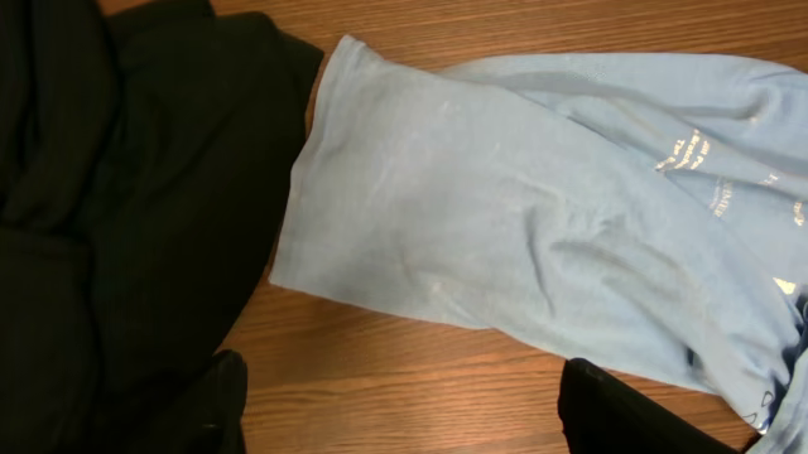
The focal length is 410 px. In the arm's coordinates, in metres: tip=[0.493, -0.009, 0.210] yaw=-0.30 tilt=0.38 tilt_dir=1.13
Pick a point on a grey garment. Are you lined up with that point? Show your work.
Grey garment: pixel (548, 197)
Spot straight below the gripper: (387, 249)
Error right in the image ≈ 0.121 m
Error up in the image ≈ 0.041 m
Image right, in the arm's axes = (cos(yaw), sin(yaw)) = (cos(-0.30), sin(-0.30)) = (0.955, -0.296)
Image up, in the arm's axes = (-sin(yaw), cos(yaw)) = (0.296, 0.955)
Move = error right * image right + error up * image up = 0.121 * (0.955, -0.296) + 0.041 * (0.296, 0.955) = (0.128, 0.003) m
New position = tip + move = (0.493, -0.009) + (0.128, 0.003) = (0.621, -0.006) m
Length of the move = sqrt(0.128^2 + 0.003^2) = 0.128 m
Lined up (within 0.02 m)? 0.128 >= 0.02, so no
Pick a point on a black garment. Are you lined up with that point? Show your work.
Black garment: pixel (155, 96)
Spot straight below the gripper: (387, 249)
Error right in the image ≈ -0.157 m
Error up in the image ≈ 0.106 m
Image right, in the arm's axes = (cos(yaw), sin(yaw)) = (cos(-0.30), sin(-0.30)) = (0.955, -0.296)
Image up, in the arm's axes = (-sin(yaw), cos(yaw)) = (0.296, 0.955)
Move = error right * image right + error up * image up = -0.157 * (0.955, -0.296) + 0.106 * (0.296, 0.955) = (-0.119, 0.148) m
New position = tip + move = (0.493, -0.009) + (-0.119, 0.148) = (0.374, 0.139) m
Length of the move = sqrt((-0.119)^2 + 0.148^2) = 0.190 m
Lined up (within 0.02 m)? 0.190 >= 0.02, so no
